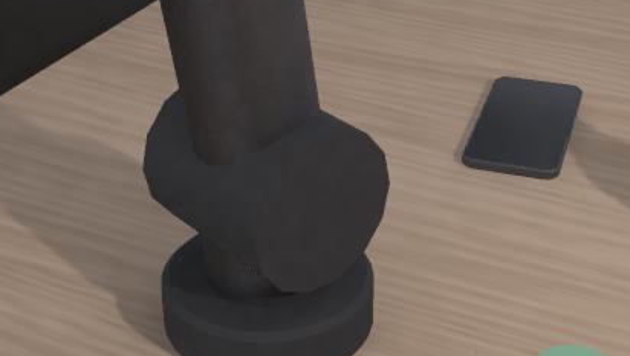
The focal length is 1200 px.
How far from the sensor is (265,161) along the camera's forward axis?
1.954 ft

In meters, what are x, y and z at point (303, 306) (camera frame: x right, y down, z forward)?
(-0.006, 0.070, 0.657)

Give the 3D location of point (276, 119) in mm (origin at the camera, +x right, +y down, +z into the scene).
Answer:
(-19, -29, 595)

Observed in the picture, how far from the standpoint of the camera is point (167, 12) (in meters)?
0.573

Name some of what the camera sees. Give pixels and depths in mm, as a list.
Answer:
- phone [523, 129]: 886 mm

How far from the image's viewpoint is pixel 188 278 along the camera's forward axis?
67.9 cm

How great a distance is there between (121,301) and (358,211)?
16.9cm

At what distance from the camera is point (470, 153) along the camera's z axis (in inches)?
33.65

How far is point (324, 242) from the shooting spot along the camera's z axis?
0.632m

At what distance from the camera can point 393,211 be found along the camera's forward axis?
80.5cm

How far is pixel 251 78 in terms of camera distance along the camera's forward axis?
57.7cm

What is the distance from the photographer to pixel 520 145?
2.835ft
